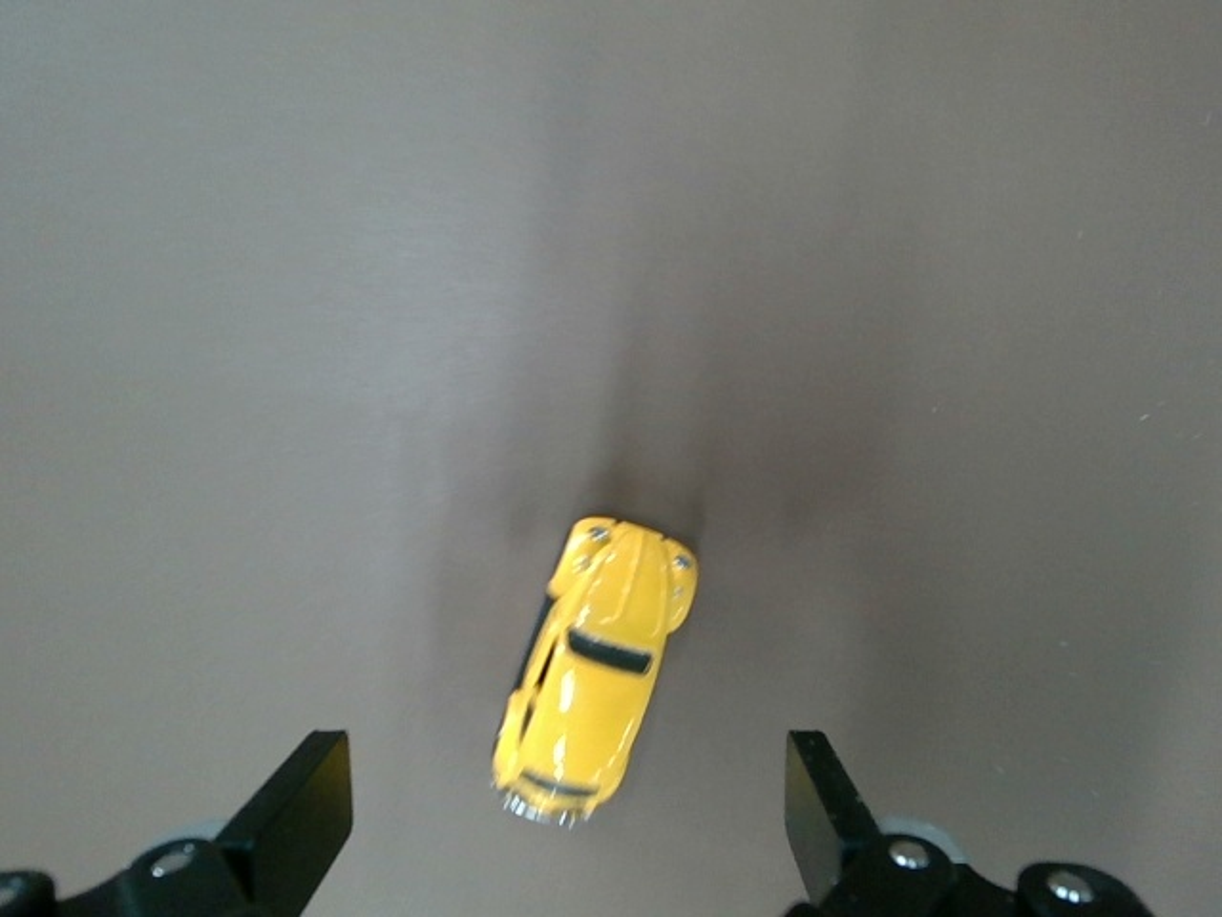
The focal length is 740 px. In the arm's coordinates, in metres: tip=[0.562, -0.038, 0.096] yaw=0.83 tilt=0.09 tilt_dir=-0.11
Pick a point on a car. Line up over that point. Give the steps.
Car: pixel (592, 665)
Where the gripper would land: (571, 620)
Error right in the image ~ 0.006 m
Error up in the image ~ -0.013 m
Image right, in the arm's axes = (cos(yaw), sin(yaw)) = (cos(0.83), sin(0.83)) = (0.675, 0.738)
Image up, in the arm's axes = (-sin(yaw), cos(yaw)) = (-0.738, 0.675)
Move = error right * image right + error up * image up = 0.006 * (0.675, 0.738) + (-0.013) * (-0.738, 0.675) = (0.014, -0.004) m
Target = tip + move = (0.562, -0.038) + (0.014, -0.004) = (0.576, -0.042) m
Length of the move = sqrt(0.014**2 + (-0.004)**2) = 0.015 m
Lined up to begin with (within 0.02 m)? 0.015 < 0.02, so yes
